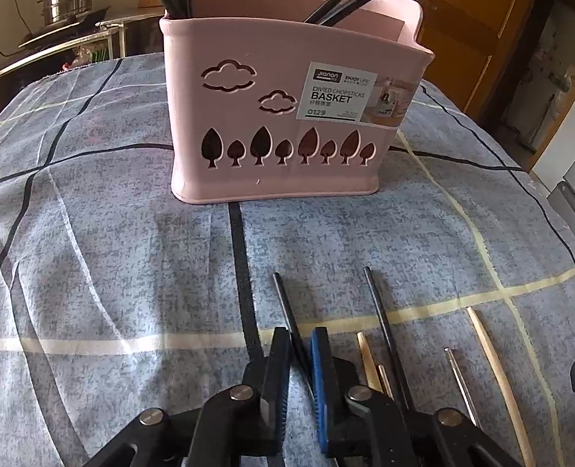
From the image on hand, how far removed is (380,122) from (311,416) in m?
0.16

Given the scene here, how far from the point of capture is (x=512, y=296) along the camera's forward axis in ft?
0.52

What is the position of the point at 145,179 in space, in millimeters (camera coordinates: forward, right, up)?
(180, -96, 38)

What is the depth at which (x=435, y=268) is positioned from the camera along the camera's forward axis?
0.17 m

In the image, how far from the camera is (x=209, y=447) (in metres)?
0.05

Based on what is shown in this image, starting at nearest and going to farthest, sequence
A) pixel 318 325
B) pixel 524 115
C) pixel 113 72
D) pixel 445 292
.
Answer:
pixel 318 325 < pixel 445 292 < pixel 113 72 < pixel 524 115

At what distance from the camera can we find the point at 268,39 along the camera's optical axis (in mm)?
112

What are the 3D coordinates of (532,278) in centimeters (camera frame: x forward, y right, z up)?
(17.3, 19.8, -3.2)

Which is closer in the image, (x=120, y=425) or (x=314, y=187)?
(x=120, y=425)

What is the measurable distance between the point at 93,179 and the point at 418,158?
0.28m

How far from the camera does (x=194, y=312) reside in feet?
0.42

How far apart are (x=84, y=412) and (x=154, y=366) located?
4.2 cm

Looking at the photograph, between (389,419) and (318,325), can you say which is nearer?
(389,419)

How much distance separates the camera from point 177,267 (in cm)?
14.0

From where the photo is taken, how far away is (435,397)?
11.3 cm

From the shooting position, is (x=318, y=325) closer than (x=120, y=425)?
No

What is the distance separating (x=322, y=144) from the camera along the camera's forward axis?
17.1 cm

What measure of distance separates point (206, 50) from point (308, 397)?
15.9 cm

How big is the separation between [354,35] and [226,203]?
119mm

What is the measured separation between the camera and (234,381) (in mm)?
109

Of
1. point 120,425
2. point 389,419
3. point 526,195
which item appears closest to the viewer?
point 389,419

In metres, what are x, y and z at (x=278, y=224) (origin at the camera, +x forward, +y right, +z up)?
(0.168, -0.005, 0.005)

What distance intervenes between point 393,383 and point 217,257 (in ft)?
0.35
